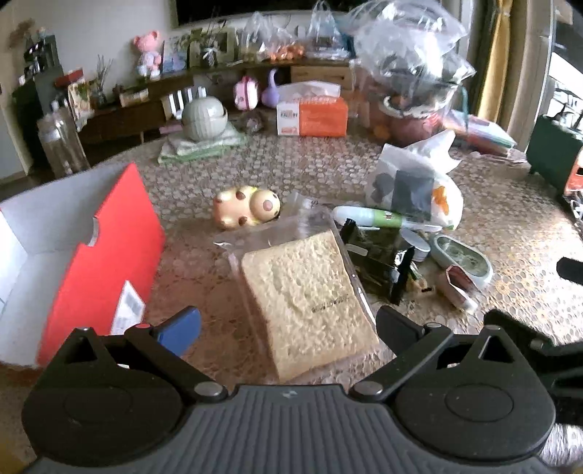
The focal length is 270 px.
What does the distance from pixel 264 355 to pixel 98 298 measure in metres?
0.14

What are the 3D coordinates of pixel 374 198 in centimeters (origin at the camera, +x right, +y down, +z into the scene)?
(9.5, -5.0, 29.2)

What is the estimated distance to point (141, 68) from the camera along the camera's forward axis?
142.5cm

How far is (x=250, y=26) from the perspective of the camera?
48.45 inches

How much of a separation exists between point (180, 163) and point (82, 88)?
2.11 meters

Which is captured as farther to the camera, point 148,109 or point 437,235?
point 148,109

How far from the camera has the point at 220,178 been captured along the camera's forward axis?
0.40 metres

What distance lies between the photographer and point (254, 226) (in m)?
0.27

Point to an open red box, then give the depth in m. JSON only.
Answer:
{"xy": [106, 255], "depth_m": 0.178}

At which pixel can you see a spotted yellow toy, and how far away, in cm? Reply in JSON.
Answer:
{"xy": [248, 210], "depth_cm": 28.7}

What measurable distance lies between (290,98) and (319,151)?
12.9 centimetres

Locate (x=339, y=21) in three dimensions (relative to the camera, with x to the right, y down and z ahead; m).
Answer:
(0.322, -1.410, 1.297)

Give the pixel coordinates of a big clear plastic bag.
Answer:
(408, 80)

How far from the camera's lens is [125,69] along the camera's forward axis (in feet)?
5.04

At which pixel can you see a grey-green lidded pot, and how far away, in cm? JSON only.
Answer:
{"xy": [204, 117], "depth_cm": 44.6}

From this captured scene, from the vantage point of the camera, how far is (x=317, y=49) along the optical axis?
1383mm

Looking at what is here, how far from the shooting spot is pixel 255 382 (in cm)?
19.0

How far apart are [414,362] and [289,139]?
0.48 meters

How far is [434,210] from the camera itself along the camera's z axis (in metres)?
0.26

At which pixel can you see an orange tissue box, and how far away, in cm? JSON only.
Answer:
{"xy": [312, 117], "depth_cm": 46.5}

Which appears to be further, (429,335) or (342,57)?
(342,57)

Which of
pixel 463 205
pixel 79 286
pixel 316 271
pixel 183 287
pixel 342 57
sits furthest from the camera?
pixel 342 57
